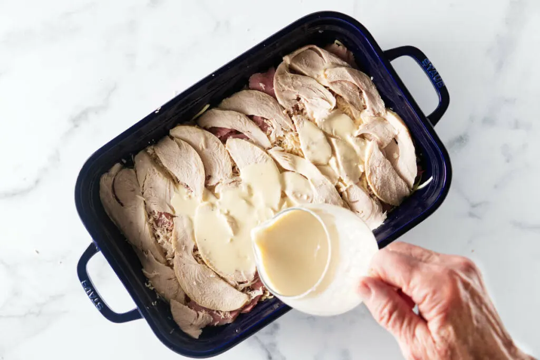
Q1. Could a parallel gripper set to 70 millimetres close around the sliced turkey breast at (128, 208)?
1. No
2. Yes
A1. 2.

